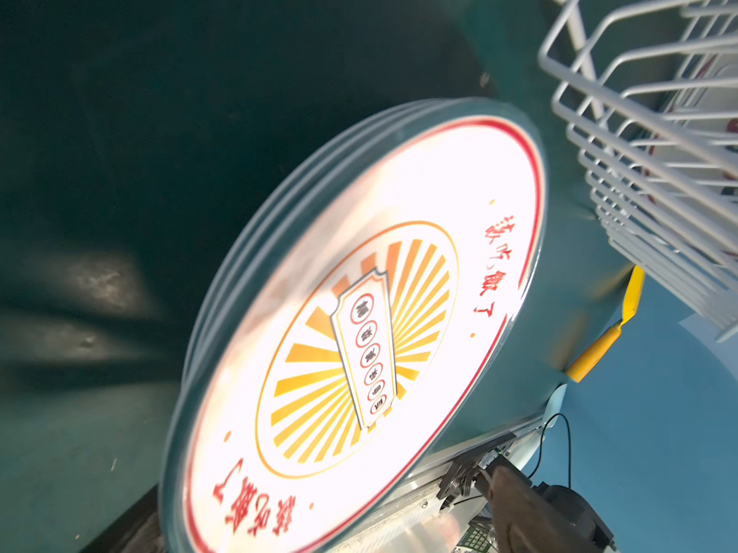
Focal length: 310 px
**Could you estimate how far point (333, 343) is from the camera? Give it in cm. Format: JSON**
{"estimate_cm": 12.8}

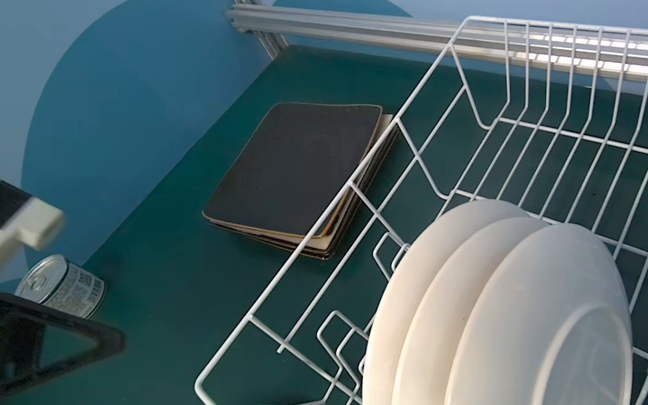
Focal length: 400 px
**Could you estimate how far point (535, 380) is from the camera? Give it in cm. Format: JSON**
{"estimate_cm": 18.4}

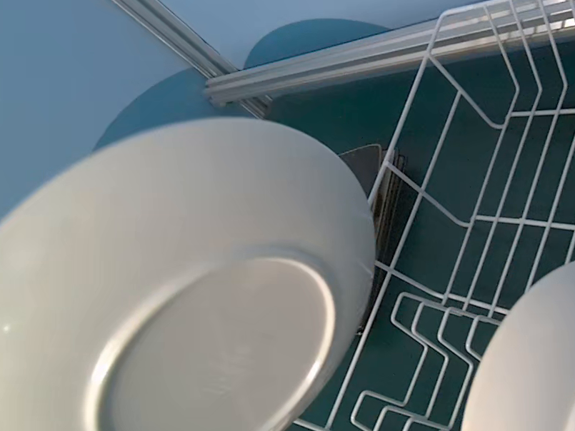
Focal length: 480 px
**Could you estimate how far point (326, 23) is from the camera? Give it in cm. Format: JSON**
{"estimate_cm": 66.6}

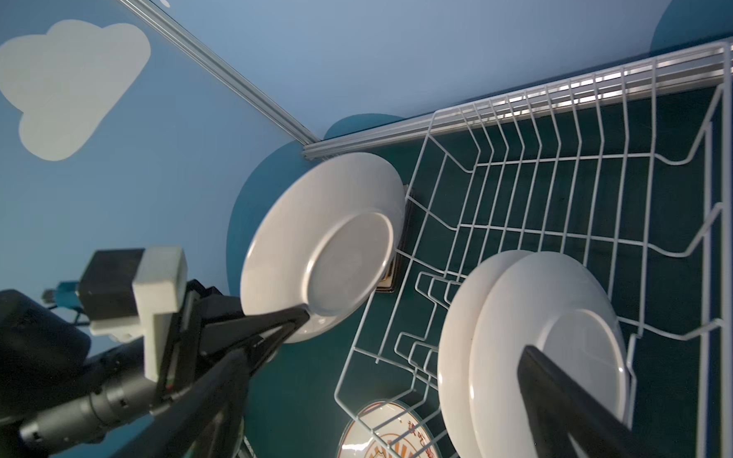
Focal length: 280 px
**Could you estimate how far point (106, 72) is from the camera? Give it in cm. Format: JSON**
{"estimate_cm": 58.6}

